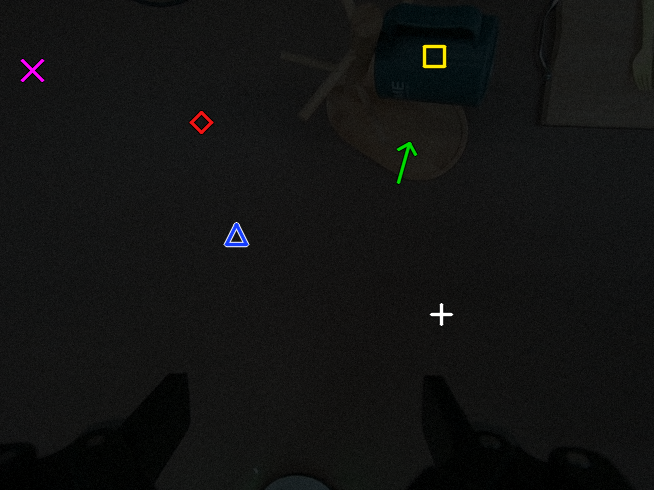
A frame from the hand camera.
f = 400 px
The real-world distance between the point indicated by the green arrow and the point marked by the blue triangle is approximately 298 millimetres.
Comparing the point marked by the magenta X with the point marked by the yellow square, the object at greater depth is the point marked by the magenta X.
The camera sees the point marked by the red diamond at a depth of 592 millimetres.
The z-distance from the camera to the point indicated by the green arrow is 584 millimetres.
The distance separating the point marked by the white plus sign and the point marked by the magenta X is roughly 725 millimetres.
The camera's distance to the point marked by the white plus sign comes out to 644 millimetres.
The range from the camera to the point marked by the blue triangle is 623 millimetres.
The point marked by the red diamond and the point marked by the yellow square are 384 millimetres apart.
